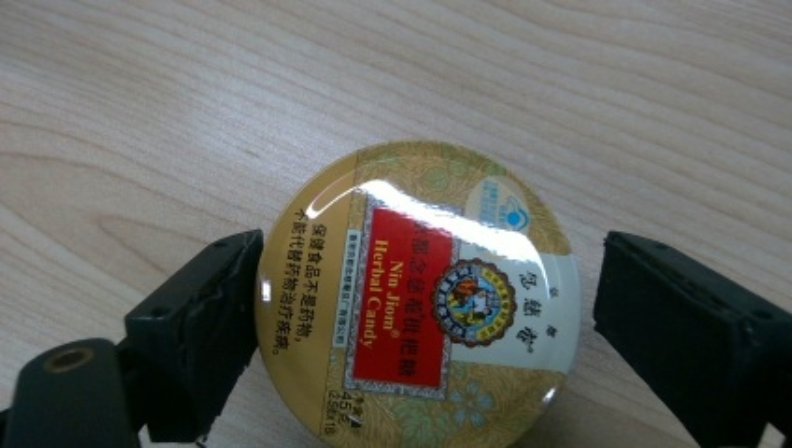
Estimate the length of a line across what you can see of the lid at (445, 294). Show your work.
True size ≈ 6.3 cm
Edges: (260, 294), (579, 294)
Size in the image = 579 − 260 = 319 px
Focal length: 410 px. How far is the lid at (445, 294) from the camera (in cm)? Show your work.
Depth = focal length × true size ÷ size in the image = 410 × 6.3 ÷ 319 = 8.1 cm
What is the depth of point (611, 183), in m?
0.12
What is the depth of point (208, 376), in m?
0.07
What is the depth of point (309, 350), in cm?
8.2
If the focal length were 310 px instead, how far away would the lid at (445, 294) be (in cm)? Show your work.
Depth = focal length × true size ÷ size in the image = 310 × 6.3 ÷ 319 = 6.1 cm
